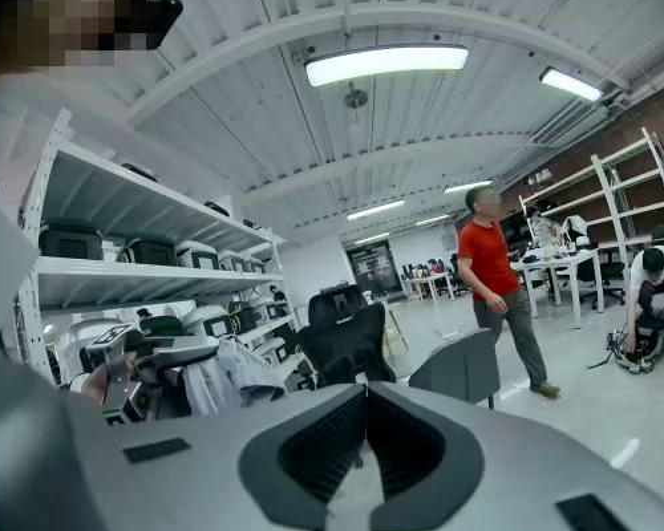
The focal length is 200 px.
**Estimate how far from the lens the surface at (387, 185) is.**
410.2 centimeters

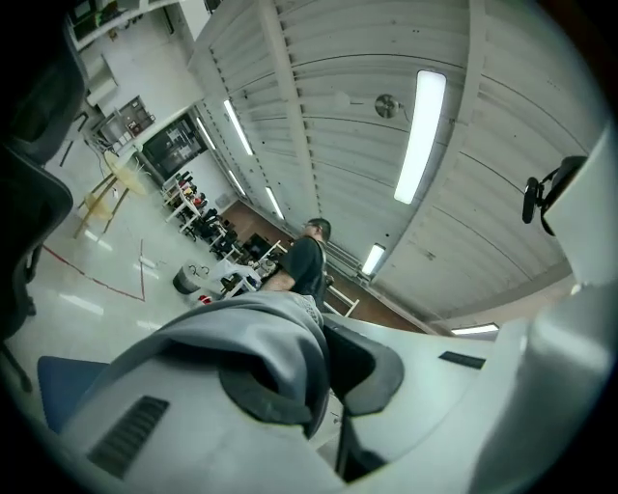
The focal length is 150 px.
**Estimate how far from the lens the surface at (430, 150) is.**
85.4 centimeters

